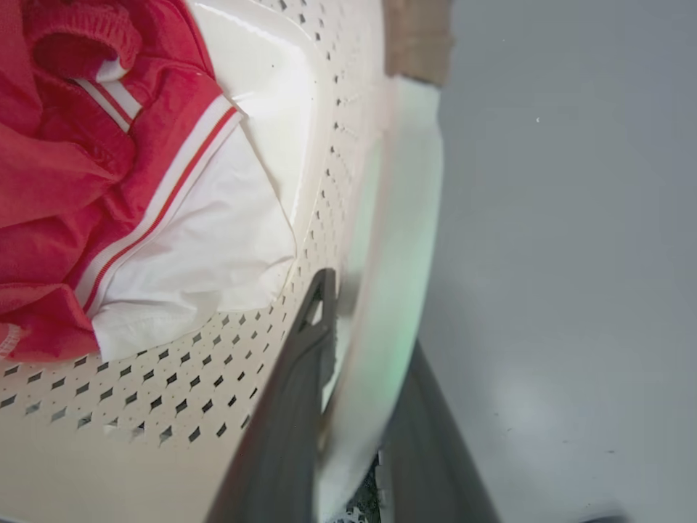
Prompt: Camera-to-spot at pixel [686, 75] range?
Response: 31.4 cm.

Prompt: How far would I have to move to get from the spot at pixel [526, 119] to the spot at pixel [658, 86] in a straight line?
Response: 12.1 cm.

Prompt: Range to the spot at pixel [488, 27]?
Response: 30.6 cm.

Prompt: Which one's further back, the spot at pixel [626, 236] or the spot at pixel [587, 59]?
Response: The spot at pixel [626, 236].

Prompt: Report the point-to-point distance between the spot at pixel [483, 137] and the spot at pixel [626, 236].
Response: 18.5 cm.

Prompt: In this picture, how far from the camera is the spot at pixel [526, 119]?
Response: 33.5 cm.

Prompt: How far is the spot at pixel [483, 137] from where the picture was taken?
Response: 34.3 cm.

Prompt: what is distance of the spot at pixel [658, 86] to the camera
Response: 31.8 cm.

